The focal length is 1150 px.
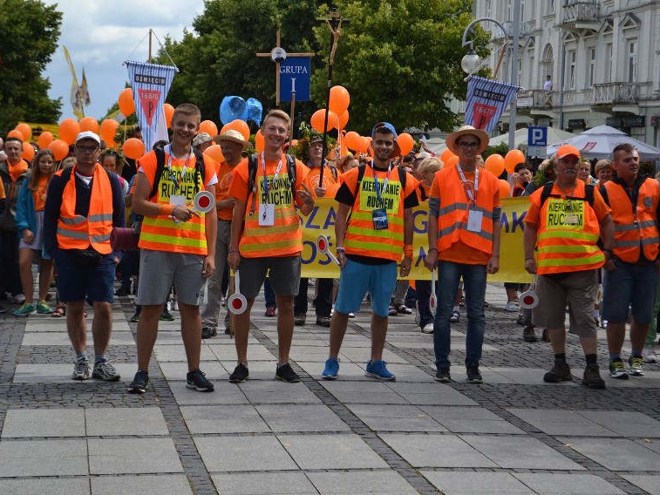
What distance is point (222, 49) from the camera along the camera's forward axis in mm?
67572

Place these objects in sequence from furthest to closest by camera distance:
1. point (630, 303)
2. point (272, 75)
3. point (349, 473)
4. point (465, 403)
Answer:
1. point (272, 75)
2. point (630, 303)
3. point (465, 403)
4. point (349, 473)

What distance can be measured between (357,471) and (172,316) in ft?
23.0

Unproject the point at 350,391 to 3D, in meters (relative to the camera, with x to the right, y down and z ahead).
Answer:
(0.15, 1.08, 8.62)

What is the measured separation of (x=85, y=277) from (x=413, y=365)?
10.0 ft

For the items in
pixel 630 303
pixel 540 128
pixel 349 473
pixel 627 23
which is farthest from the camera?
pixel 627 23

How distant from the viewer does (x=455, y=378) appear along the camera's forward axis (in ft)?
31.1

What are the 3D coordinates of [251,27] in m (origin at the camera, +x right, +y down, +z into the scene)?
(-4.15, -11.65, 60.72)

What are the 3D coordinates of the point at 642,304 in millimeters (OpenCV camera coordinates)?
(2699, 494, 9954)

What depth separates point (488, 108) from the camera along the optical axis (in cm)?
1674

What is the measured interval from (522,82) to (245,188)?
49990mm

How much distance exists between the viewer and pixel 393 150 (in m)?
9.25

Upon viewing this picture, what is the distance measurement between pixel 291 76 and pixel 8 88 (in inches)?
1931

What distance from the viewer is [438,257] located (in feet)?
30.7

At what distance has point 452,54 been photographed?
154ft

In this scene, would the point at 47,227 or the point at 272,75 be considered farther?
the point at 272,75

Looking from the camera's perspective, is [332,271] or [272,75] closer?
[332,271]

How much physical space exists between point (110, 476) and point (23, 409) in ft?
6.23

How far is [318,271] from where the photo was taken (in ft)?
43.6

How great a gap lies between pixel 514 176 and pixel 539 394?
7.24m

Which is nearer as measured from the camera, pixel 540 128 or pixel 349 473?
pixel 349 473

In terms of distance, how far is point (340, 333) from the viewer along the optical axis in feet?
30.1

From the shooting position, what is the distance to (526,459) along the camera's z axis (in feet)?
21.9
